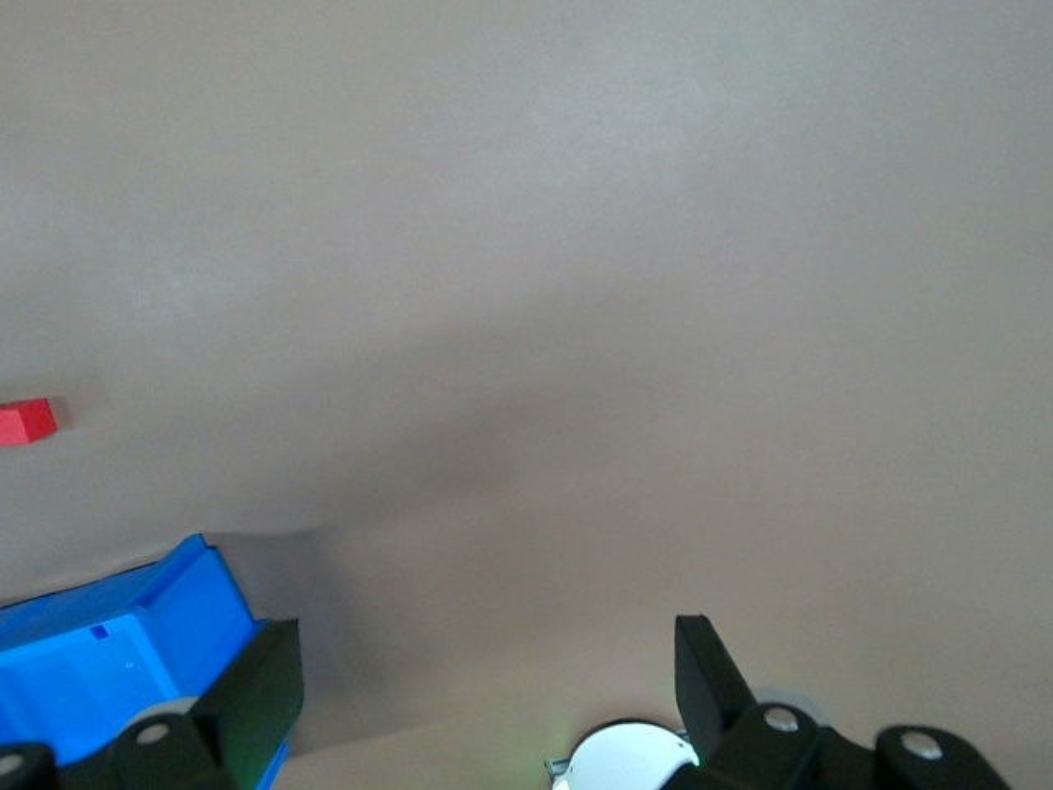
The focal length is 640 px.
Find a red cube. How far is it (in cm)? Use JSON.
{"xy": [27, 420], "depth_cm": 58.8}
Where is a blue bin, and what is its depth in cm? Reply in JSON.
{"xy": [71, 698], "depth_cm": 71.2}
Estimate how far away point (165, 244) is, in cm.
57.4
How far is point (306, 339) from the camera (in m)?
0.59
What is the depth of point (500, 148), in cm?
53.8
